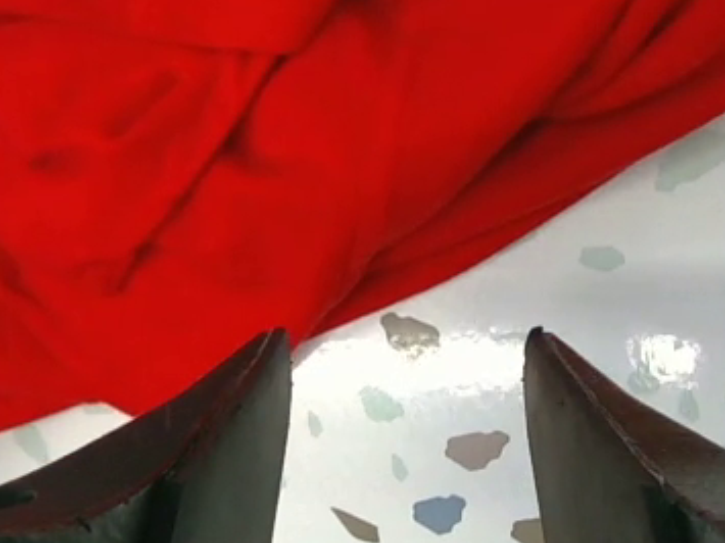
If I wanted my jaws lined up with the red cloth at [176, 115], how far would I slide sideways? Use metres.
Left: 0.060 metres.
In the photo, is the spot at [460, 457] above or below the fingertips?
Below.
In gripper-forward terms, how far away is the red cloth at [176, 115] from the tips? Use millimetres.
About 78 millimetres.
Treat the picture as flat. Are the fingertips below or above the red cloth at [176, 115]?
Below.
